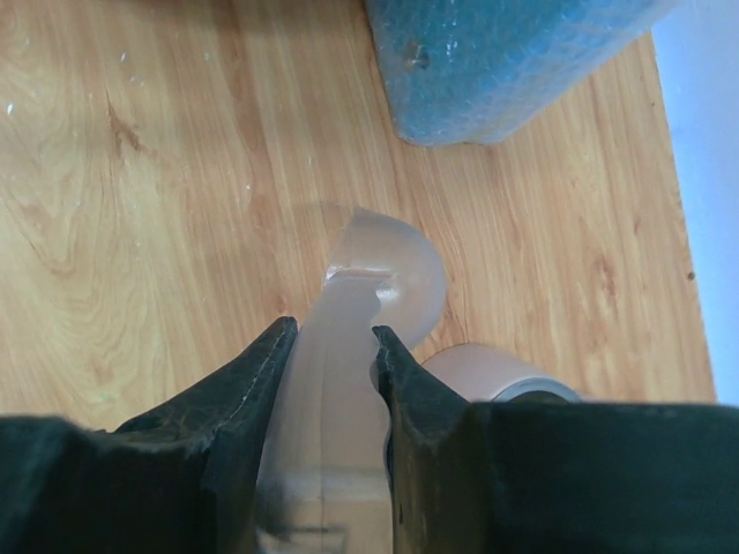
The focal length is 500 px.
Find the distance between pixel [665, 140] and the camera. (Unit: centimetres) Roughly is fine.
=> 50
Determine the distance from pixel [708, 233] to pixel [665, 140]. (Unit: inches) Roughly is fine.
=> 4
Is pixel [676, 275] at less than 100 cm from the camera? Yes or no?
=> Yes
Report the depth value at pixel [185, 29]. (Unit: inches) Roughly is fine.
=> 10
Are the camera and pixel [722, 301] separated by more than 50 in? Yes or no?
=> No
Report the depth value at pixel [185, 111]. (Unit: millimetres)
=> 241
